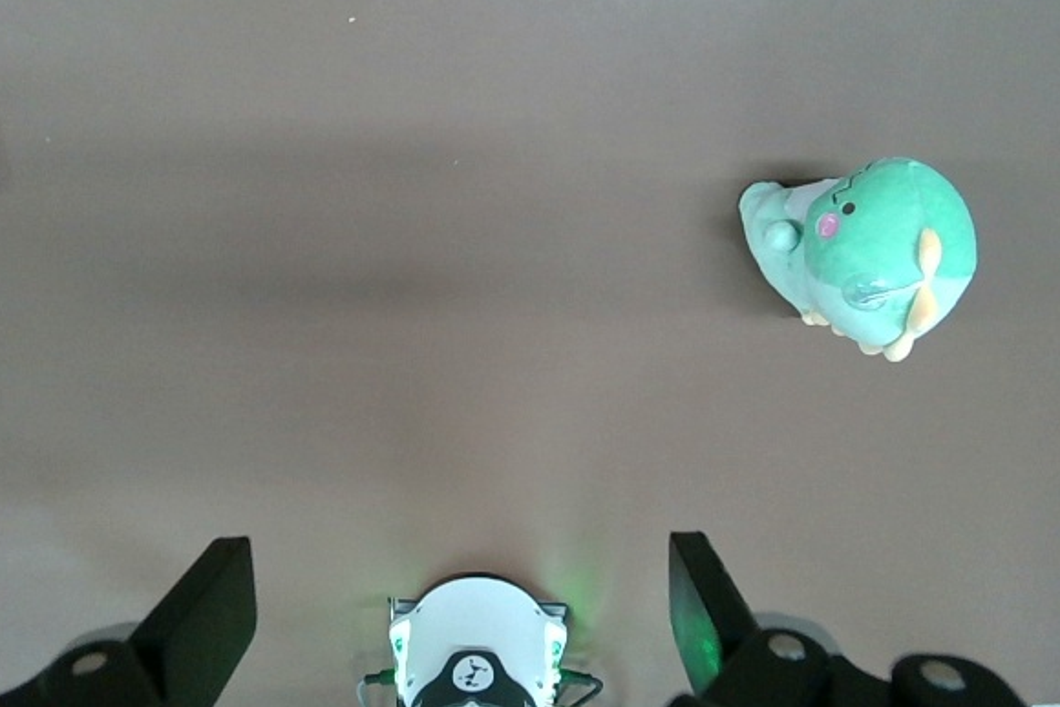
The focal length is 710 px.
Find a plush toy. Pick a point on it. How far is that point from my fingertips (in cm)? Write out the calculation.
Where the fingertips would meet: at (462, 547), depth ≈ 16.4 cm
Plush toy: at (867, 249), depth ≈ 43.9 cm
Ahead = object depth - fingertip depth = 43.9 - 16.4 = 27.5 cm
Right of the fingertips ≈ 23.4 cm
Down from the fingertips ≈ -8.5 cm
Total distance = √(ahead² + right² + down²) = √(27.5² + 23.4² + (-8.5)²) = 37.1 cm
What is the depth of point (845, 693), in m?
0.10
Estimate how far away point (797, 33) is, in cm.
55.3
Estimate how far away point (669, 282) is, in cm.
62.3
